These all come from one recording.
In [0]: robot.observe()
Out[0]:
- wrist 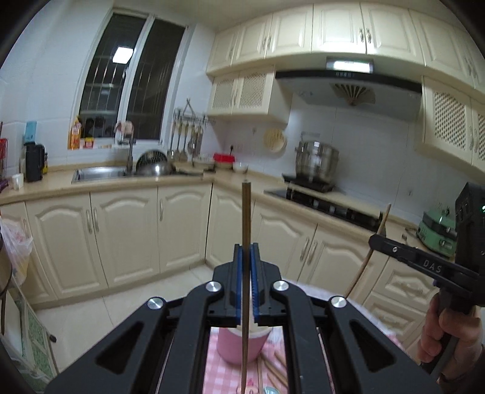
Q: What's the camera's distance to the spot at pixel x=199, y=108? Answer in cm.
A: 164 centimetres
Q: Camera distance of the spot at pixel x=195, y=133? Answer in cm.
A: 171 centimetres
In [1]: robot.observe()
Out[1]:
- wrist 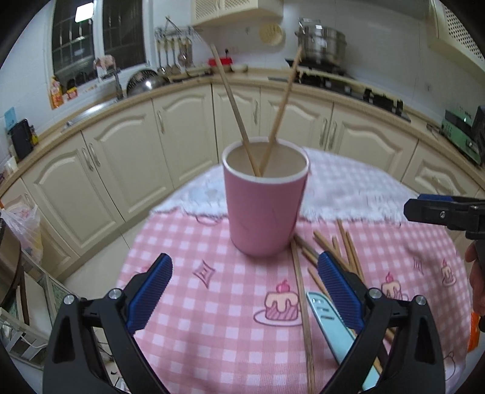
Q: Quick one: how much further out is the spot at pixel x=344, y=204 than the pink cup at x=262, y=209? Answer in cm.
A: 11 centimetres
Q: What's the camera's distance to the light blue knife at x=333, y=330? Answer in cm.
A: 14 centimetres
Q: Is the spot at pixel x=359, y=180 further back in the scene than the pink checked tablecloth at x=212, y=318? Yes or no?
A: Yes
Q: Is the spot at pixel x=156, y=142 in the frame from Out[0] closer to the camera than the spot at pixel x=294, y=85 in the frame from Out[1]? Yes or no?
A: No
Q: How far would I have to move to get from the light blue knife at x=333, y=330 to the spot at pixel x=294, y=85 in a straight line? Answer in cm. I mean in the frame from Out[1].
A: 90 centimetres
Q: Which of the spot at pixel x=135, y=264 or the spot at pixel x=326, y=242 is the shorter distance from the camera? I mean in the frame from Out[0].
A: The spot at pixel x=326, y=242
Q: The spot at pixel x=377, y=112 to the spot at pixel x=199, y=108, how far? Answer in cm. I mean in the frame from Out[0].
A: 158 centimetres
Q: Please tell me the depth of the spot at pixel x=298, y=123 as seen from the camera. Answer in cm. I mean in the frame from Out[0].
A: 144 centimetres
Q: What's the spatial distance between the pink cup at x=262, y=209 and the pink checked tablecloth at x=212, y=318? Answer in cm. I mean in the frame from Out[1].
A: 12 centimetres
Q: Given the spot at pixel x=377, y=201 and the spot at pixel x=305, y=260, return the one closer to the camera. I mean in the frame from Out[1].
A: The spot at pixel x=305, y=260
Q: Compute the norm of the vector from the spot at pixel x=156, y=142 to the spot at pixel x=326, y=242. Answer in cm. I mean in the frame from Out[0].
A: 158 centimetres
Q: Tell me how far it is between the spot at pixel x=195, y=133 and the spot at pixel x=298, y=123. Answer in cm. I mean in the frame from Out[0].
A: 97 centimetres
